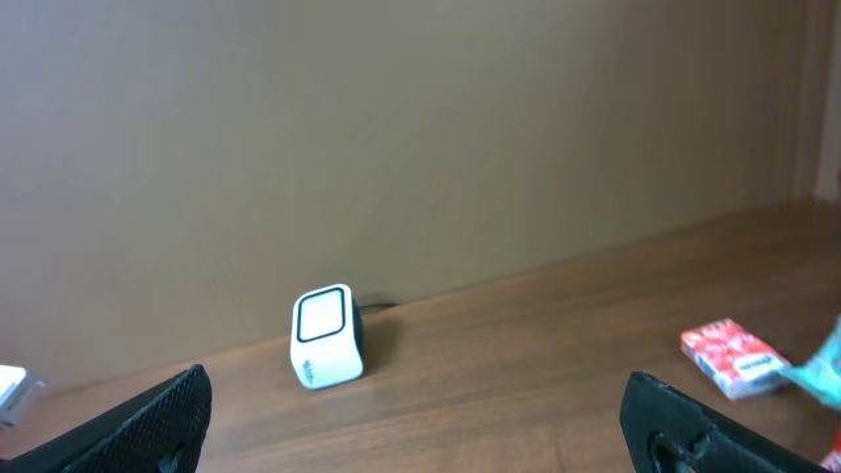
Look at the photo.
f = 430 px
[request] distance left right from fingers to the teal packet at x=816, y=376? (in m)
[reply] right: 0.323 m
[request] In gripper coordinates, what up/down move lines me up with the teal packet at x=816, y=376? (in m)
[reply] down: 0.176 m
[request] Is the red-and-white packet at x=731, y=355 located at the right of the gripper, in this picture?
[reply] yep
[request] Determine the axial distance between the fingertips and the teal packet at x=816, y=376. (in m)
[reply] 0.195 m
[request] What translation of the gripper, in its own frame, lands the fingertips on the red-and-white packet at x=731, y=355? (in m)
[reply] right: 0.294 m, down: 0.196 m, forward: 0.244 m
